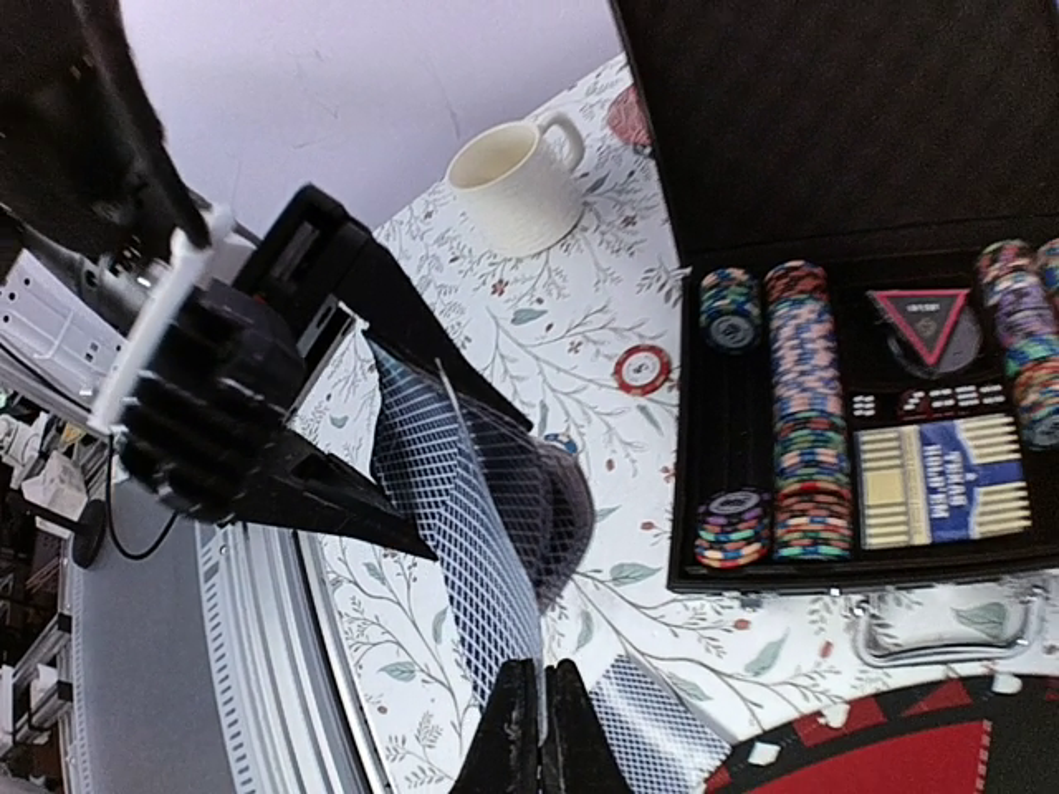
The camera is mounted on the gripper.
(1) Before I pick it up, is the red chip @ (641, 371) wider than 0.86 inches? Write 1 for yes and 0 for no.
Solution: 1
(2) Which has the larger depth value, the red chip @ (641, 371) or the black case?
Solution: The red chip
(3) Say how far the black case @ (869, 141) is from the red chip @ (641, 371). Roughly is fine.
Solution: 9 inches
